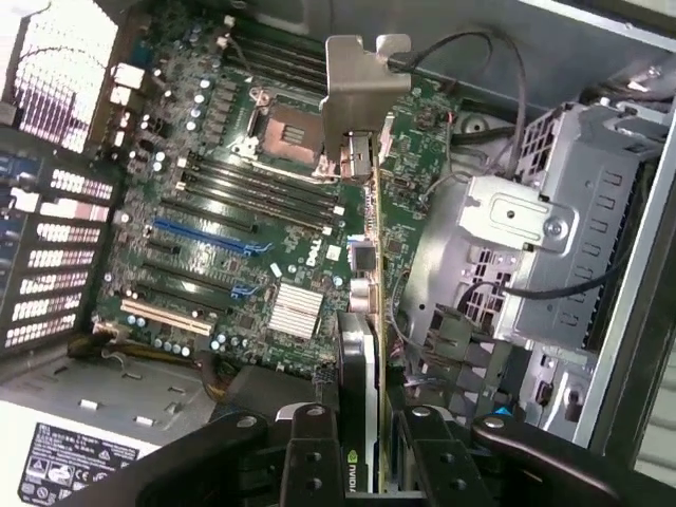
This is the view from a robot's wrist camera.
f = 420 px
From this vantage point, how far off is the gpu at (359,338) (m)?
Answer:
0.139 m
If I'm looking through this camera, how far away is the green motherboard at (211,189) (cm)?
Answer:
39.0 cm
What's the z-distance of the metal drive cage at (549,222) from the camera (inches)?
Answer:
12.6 in
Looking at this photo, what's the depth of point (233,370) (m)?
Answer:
0.361 m
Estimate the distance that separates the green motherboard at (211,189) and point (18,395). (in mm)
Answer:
216 mm
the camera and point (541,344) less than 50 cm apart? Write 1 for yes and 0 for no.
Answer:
1
